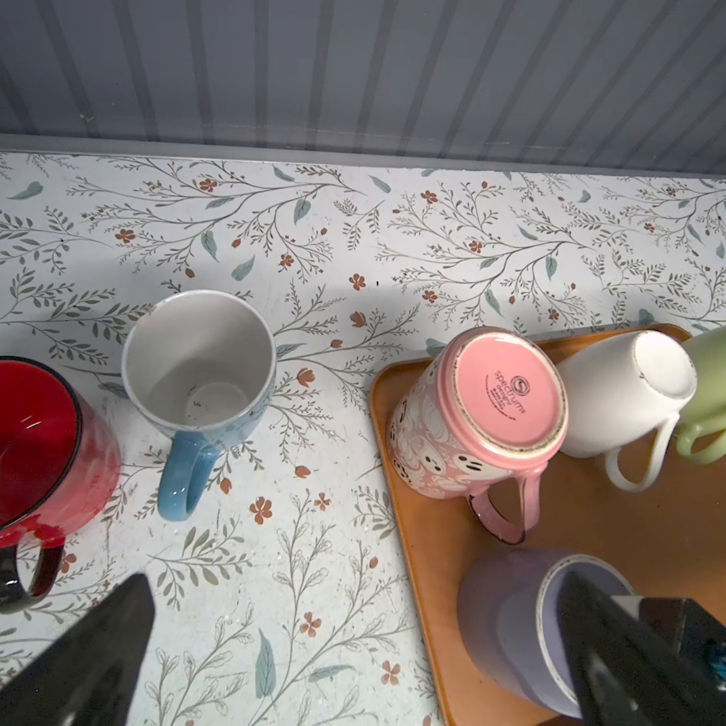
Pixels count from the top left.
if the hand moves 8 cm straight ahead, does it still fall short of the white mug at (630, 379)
yes
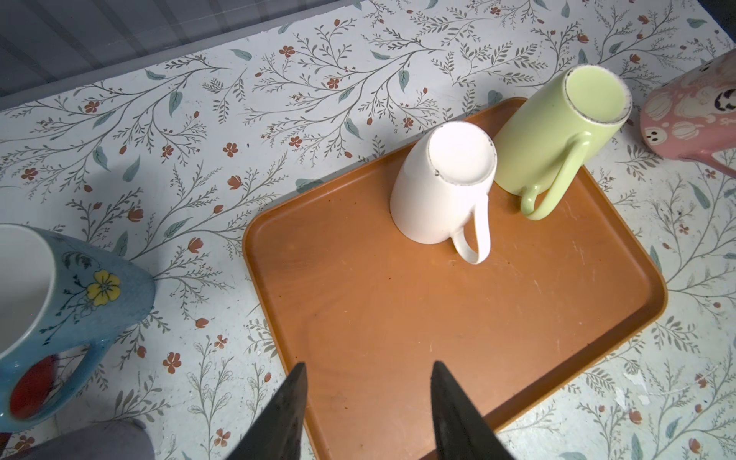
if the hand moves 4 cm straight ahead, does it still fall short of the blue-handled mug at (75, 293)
yes
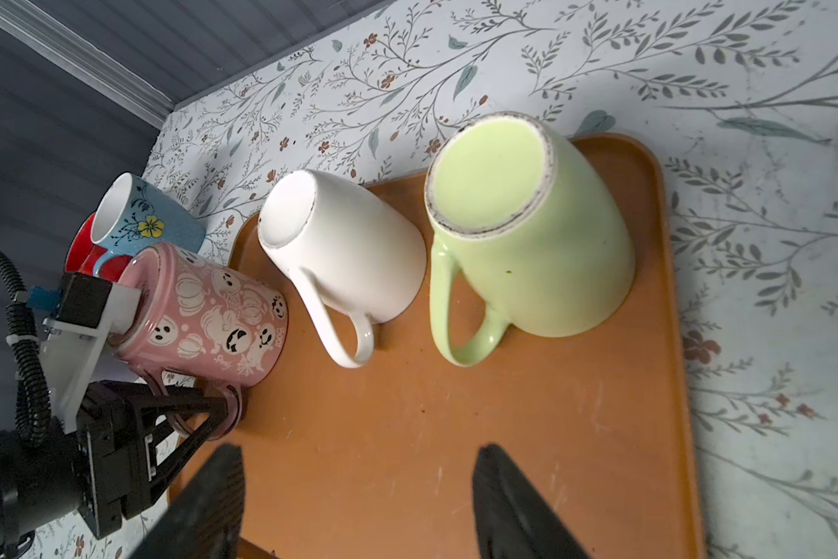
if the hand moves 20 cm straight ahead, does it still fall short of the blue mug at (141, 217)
yes
